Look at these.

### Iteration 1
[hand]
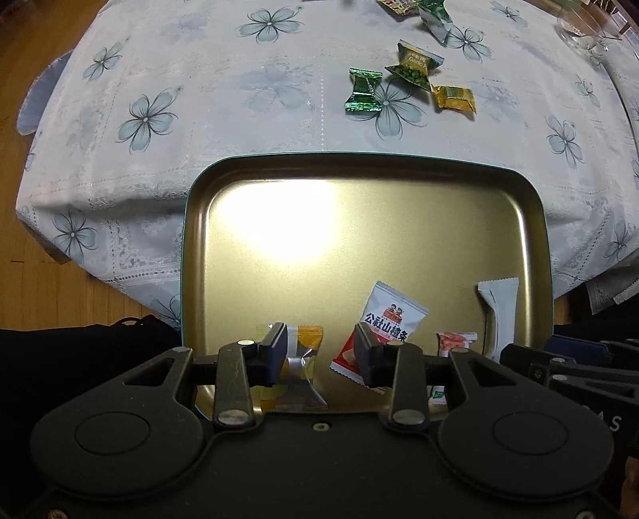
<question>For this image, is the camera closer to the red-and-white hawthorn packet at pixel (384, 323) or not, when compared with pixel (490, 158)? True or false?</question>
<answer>True.</answer>

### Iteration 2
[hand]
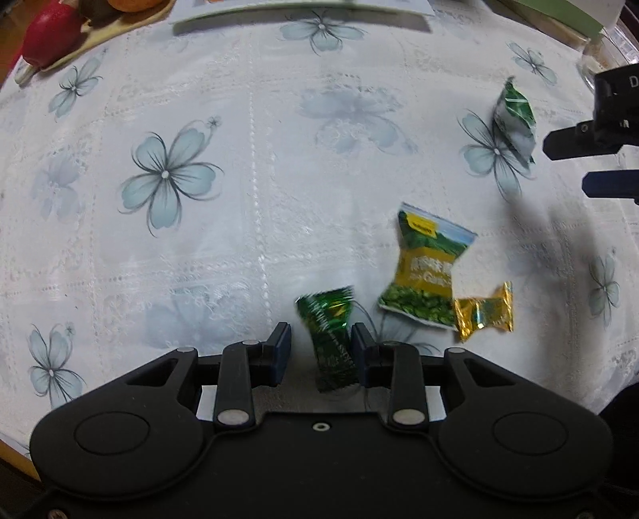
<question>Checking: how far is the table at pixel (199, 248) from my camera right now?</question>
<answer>172 mm.</answer>
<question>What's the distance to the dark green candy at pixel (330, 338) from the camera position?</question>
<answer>161 mm.</answer>
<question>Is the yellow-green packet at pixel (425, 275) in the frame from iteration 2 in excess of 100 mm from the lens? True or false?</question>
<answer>True.</answer>
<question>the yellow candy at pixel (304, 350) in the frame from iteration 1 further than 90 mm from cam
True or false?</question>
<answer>True.</answer>
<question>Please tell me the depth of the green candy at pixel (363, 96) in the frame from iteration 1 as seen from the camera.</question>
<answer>245 mm.</answer>
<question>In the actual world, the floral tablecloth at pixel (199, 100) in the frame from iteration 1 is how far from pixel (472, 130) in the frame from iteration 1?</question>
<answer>285 mm.</answer>
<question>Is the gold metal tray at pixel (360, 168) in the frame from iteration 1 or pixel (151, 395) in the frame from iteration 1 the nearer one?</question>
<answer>Pixel (151, 395) in the frame from iteration 1.</answer>
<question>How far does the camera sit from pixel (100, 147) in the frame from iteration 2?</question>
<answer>174 mm.</answer>
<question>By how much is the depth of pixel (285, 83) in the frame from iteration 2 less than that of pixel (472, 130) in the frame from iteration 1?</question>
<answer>69 mm.</answer>
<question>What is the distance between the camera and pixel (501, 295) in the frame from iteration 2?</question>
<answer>172 mm.</answer>
